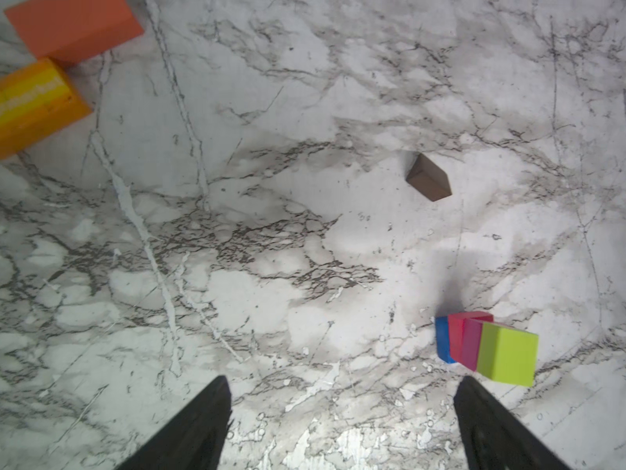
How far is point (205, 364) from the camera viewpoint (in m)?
0.186

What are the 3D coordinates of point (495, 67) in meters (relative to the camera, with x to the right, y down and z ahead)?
(0.167, -0.142, 0.224)

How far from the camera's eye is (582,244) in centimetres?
22.3

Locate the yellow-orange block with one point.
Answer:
(17,110)

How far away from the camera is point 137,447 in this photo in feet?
0.587

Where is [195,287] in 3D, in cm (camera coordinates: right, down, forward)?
(-7.8, 3.4, 18.8)

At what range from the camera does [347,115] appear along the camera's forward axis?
0.207 metres

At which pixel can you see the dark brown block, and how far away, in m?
[429,177], 0.184 m

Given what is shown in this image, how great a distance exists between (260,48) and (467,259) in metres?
0.226

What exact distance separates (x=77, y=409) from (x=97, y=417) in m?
0.012

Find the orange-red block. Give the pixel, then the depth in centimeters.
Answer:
(74,26), 18.0 centimeters

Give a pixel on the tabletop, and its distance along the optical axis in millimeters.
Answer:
(241,285), 191 millimeters

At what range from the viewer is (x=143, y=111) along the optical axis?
0.633ft

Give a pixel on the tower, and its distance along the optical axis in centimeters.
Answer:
[484, 349], 15.2 centimeters

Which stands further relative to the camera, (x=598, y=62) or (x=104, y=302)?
(x=598, y=62)

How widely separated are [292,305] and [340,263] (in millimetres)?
46

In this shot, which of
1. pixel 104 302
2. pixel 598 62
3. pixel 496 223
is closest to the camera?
pixel 104 302

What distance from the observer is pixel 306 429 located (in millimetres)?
189

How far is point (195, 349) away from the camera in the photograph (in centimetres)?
18.6

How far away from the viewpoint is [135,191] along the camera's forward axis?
0.189 metres

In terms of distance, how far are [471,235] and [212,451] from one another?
22.0cm
